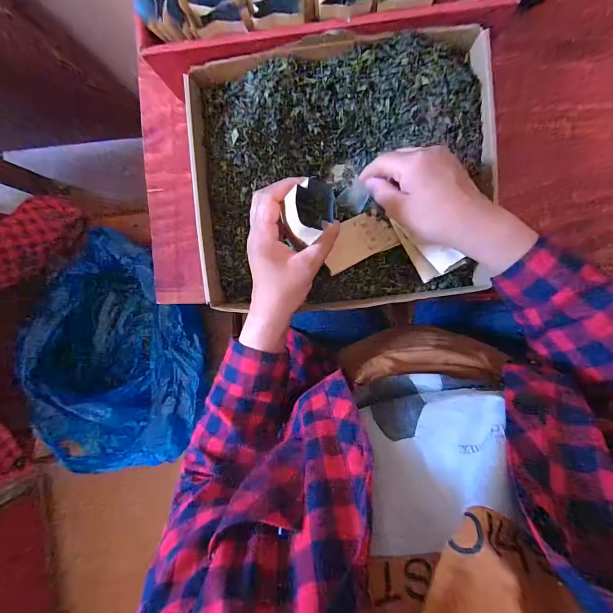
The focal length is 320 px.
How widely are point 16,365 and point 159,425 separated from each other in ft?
0.813

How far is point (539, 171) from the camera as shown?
1.335ft

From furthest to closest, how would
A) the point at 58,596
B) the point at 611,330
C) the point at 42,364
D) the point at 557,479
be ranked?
the point at 58,596 → the point at 42,364 → the point at 611,330 → the point at 557,479

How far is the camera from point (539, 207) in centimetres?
41.7

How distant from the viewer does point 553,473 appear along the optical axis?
196mm

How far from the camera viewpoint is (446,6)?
0.317 m

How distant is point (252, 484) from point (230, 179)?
1.066 ft

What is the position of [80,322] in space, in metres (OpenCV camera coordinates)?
(-0.408, 0.030, 0.579)

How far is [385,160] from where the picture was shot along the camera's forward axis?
0.309 metres

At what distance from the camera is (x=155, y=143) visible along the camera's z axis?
450 mm

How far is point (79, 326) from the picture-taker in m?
0.578

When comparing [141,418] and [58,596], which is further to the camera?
[58,596]

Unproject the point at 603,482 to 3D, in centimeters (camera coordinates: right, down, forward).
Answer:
(17.0, 10.0, 18.3)

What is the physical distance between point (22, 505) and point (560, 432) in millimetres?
1504

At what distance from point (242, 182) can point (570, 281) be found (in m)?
0.346

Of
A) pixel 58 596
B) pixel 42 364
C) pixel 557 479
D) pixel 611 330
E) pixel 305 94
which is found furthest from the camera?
pixel 58 596

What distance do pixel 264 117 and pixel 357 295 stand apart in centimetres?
23.4

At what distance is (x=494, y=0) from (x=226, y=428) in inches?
19.62

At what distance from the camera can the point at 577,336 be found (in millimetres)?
273

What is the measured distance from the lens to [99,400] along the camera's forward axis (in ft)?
1.773

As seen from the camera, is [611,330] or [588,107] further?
[588,107]

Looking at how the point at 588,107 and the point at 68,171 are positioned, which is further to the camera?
the point at 68,171

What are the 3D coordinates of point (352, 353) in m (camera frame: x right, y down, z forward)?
(0.063, 0.064, 0.444)
